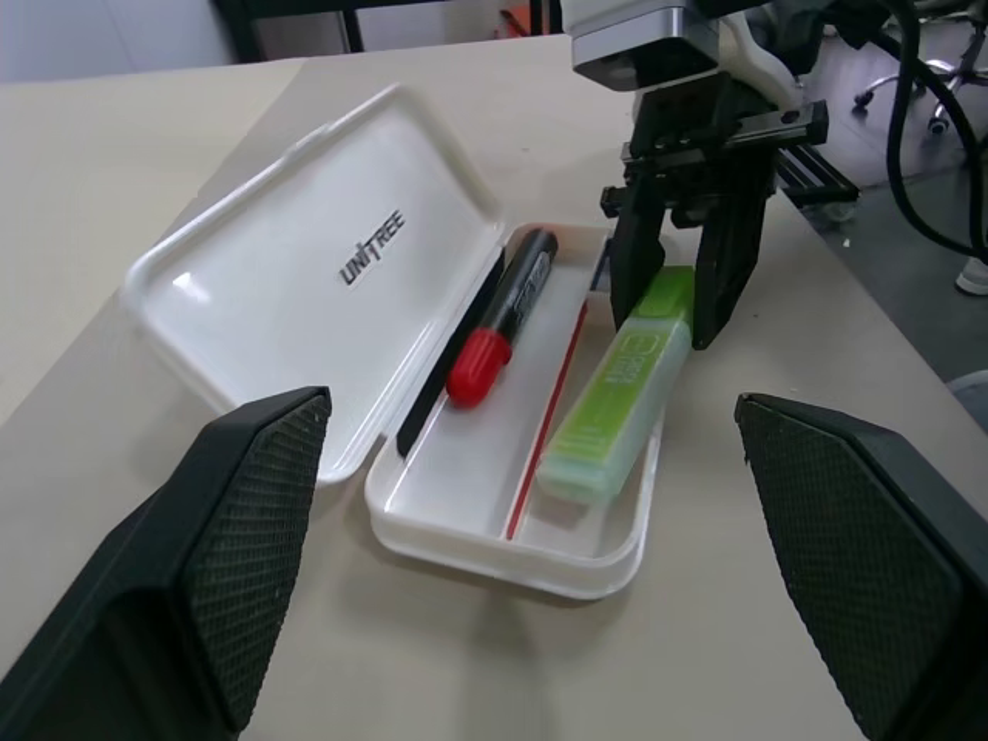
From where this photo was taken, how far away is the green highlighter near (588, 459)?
7.0 inches
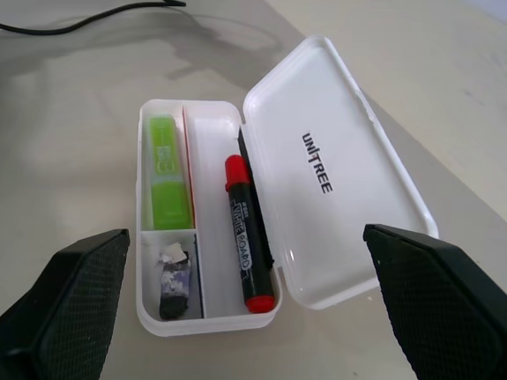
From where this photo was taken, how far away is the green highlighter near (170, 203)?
9.5 inches
